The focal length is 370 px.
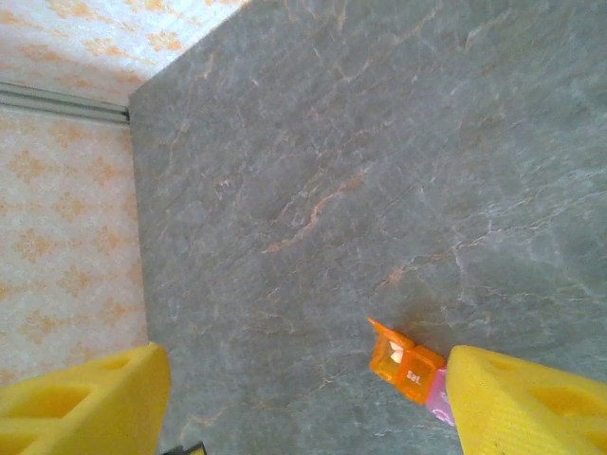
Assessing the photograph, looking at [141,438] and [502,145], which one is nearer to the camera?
[141,438]

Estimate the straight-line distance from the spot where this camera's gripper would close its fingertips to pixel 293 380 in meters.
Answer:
0.379

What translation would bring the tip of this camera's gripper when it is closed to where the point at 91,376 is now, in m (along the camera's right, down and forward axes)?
(-0.043, -0.005, -0.021)

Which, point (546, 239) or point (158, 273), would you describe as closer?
point (546, 239)

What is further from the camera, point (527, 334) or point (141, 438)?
point (527, 334)

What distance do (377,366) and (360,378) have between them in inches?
1.76

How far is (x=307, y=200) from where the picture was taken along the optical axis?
1.354 ft

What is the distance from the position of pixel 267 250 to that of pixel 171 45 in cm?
35.2

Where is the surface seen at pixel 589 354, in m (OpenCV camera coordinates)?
(0.190, 0.088, 0.247)

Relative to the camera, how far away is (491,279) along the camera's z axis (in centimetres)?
28.7

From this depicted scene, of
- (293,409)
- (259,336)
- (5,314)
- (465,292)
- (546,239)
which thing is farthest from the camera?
(5,314)

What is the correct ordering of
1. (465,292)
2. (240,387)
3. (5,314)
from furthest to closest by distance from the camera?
1. (5,314)
2. (240,387)
3. (465,292)

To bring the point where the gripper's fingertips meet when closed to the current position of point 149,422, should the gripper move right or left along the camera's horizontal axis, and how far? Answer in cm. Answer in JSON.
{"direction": "left", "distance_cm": 3.6}

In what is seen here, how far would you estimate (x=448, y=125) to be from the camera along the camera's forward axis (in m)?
0.305

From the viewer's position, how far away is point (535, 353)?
26.9cm

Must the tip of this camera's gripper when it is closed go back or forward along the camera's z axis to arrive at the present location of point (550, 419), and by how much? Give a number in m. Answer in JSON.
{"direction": "back", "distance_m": 0.034}

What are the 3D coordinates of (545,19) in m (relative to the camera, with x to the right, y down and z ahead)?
(0.166, -0.143, 0.256)

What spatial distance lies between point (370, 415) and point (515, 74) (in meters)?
0.330

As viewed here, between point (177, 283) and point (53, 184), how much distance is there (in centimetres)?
31.6

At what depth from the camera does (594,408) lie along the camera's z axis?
6.6 centimetres

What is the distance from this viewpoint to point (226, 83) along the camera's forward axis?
50.4 cm

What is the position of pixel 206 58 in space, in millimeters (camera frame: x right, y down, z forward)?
(-146, -240, 533)

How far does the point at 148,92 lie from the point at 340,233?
48.6 cm

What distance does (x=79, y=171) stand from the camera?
71.7 cm

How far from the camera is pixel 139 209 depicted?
0.701 m

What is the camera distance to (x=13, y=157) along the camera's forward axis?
2.110 feet

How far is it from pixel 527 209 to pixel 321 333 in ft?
0.789
